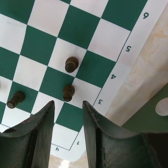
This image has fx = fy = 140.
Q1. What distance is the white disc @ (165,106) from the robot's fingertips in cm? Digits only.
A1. 10.0

